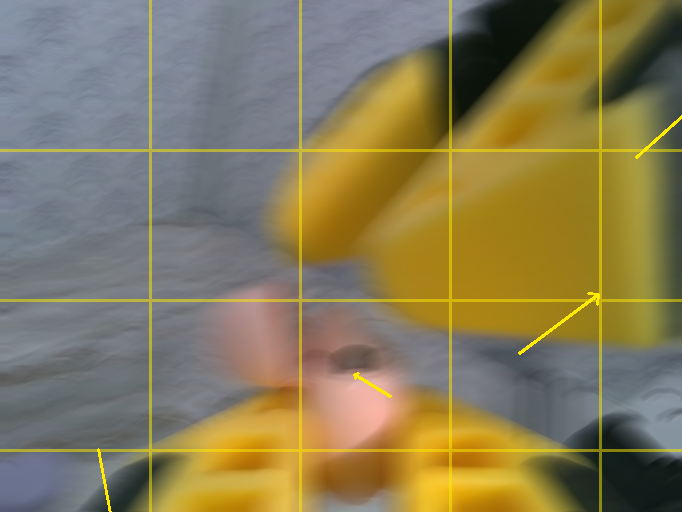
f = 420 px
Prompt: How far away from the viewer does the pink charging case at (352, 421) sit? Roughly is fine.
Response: around 73 millimetres

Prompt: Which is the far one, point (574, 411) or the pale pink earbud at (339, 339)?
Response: point (574, 411)

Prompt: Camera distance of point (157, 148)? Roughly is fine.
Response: around 748 millimetres

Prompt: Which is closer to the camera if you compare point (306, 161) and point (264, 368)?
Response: point (264, 368)

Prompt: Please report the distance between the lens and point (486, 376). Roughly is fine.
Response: around 646 millimetres

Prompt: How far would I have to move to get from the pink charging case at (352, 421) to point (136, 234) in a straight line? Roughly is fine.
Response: around 742 millimetres

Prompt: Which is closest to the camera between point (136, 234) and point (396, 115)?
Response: point (396, 115)

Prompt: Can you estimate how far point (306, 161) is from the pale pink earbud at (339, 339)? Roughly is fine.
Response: around 55 millimetres

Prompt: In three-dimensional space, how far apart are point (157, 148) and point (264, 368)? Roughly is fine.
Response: around 776 millimetres

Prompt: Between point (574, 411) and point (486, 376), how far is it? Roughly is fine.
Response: around 140 millimetres

